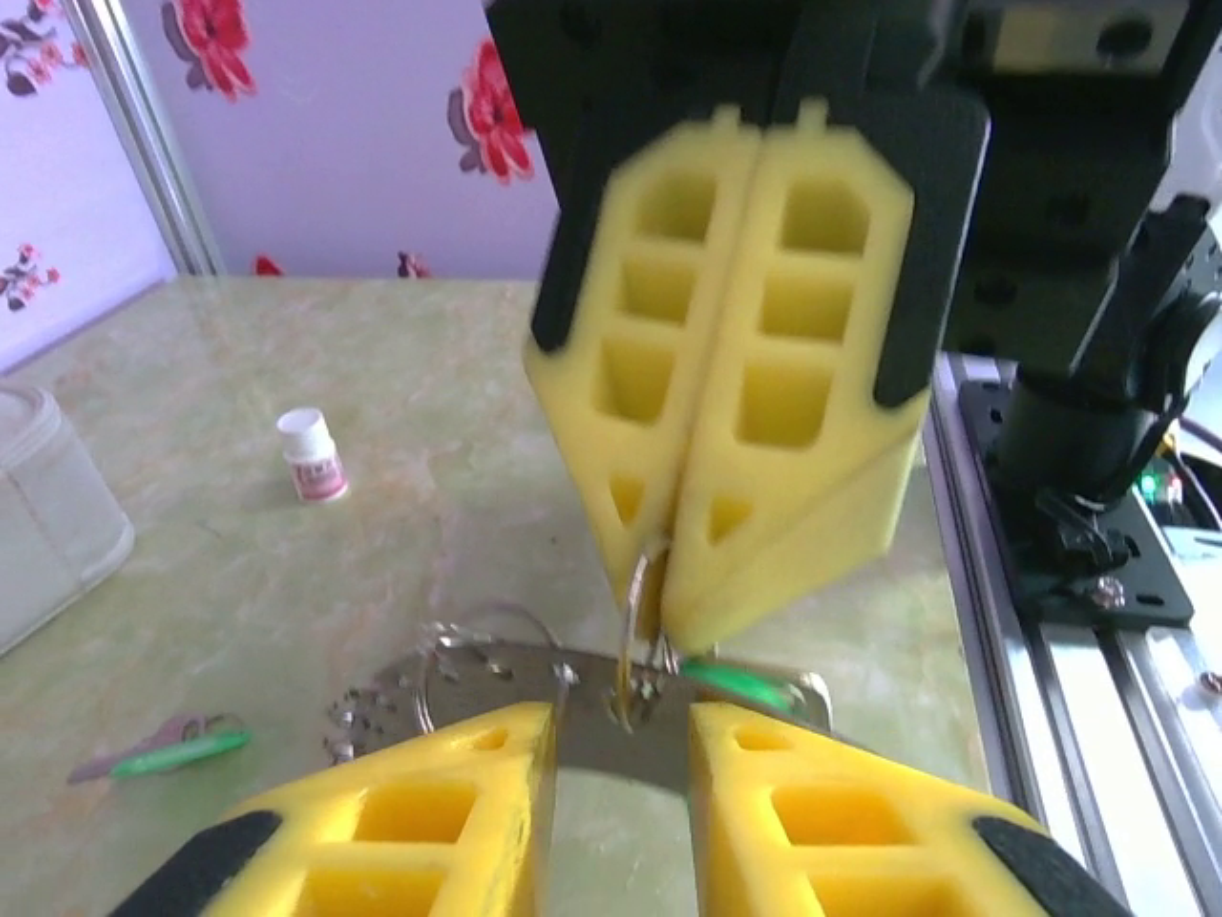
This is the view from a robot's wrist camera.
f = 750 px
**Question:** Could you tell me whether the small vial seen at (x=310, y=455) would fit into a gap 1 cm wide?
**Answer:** Nope

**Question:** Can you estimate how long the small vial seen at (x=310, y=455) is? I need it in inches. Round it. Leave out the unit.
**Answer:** 2

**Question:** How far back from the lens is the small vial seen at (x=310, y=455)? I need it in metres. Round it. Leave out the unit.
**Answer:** 0.42

